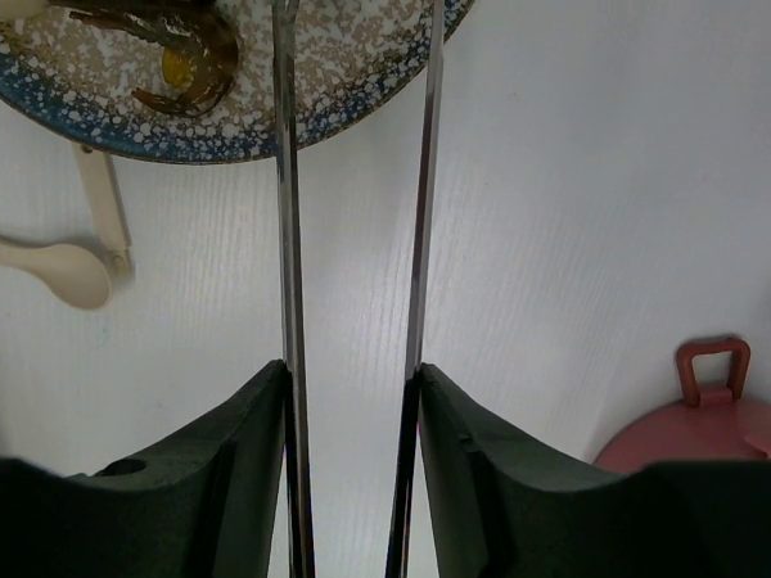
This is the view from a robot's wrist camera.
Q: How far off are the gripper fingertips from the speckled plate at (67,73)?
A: About 8 inches.
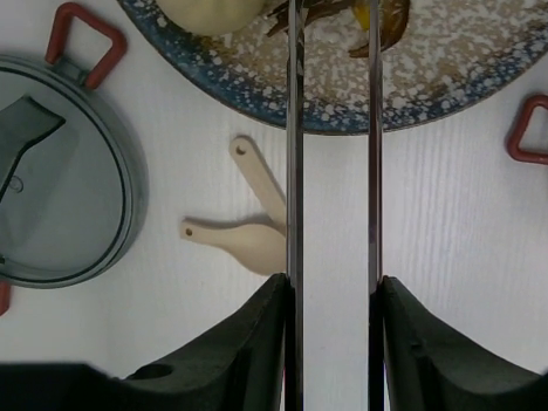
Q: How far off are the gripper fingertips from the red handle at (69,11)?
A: About 9 inches.
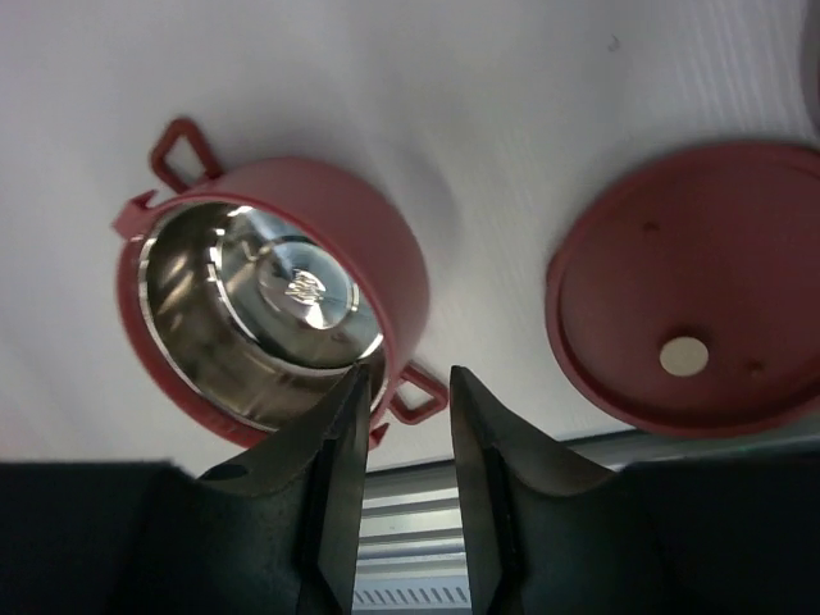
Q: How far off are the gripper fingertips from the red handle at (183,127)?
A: About 8 inches.
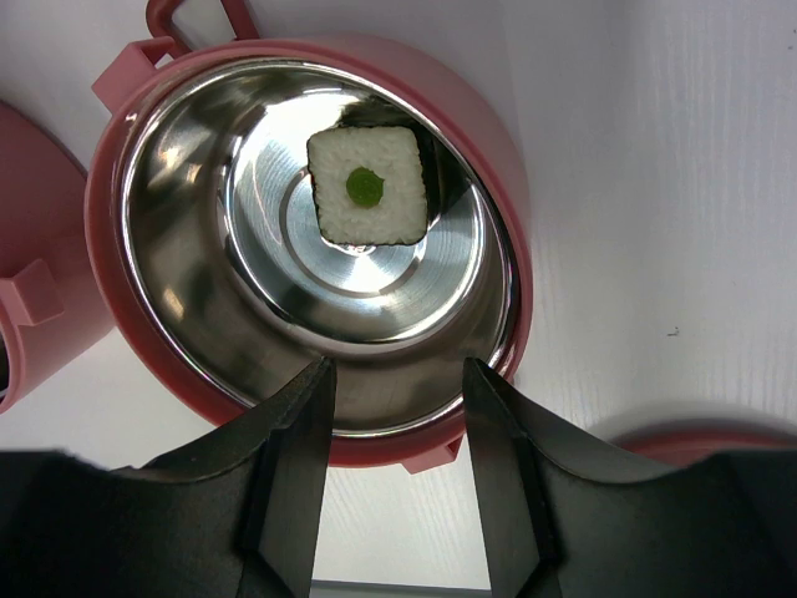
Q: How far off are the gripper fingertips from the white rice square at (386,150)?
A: About 3 inches.
